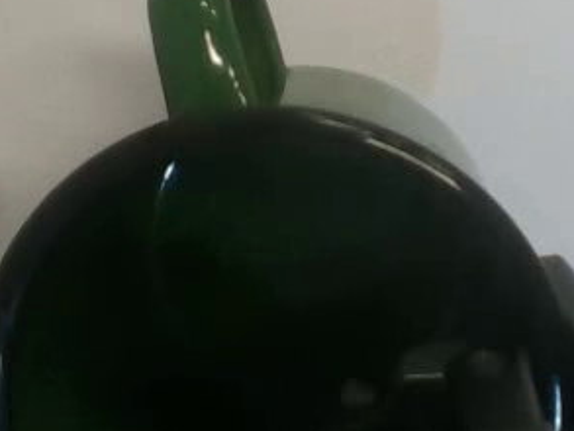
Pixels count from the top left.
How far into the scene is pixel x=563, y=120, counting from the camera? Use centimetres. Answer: 31.0 cm
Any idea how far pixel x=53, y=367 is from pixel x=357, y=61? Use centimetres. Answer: 14.5 cm
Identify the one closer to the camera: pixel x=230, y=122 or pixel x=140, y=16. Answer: pixel x=230, y=122
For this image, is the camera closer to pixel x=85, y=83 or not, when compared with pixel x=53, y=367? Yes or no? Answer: no
